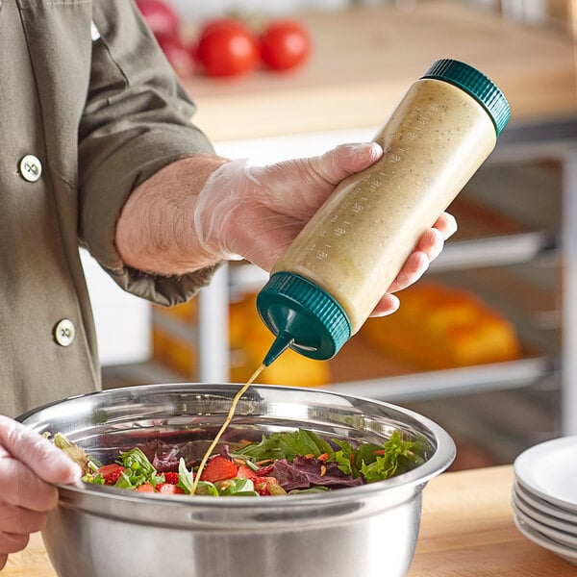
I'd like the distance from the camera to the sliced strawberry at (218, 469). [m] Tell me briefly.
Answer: Looks like 1.194 meters.
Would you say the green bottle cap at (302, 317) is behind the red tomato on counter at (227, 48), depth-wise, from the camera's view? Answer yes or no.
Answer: No.
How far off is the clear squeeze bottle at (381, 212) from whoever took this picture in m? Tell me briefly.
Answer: 1.168 meters, roughly.
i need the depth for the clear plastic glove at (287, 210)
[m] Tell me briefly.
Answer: Maybe 1.325 meters.
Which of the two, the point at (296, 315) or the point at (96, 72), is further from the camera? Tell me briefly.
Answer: The point at (96, 72) is deeper.
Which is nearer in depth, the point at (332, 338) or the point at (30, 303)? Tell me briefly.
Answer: The point at (332, 338) is in front.
